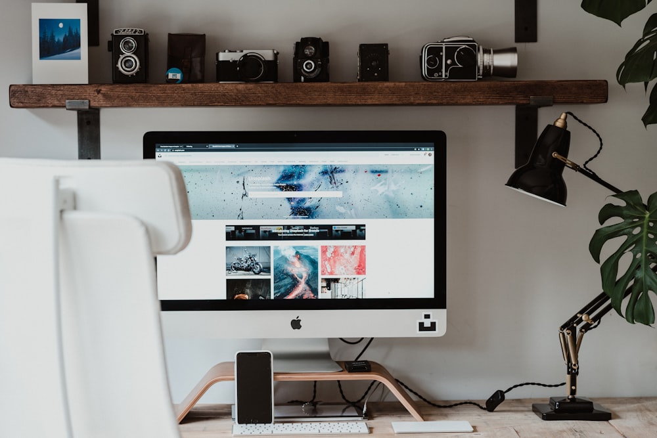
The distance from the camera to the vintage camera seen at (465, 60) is 6.5 feet.
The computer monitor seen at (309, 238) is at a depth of 6.4 feet.
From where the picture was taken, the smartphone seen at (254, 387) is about 6.3 feet away.
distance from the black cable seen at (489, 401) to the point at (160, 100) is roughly 3.1 feet
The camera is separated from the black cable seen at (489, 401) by 6.5 feet.
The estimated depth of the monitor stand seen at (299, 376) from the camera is 6.3 feet.
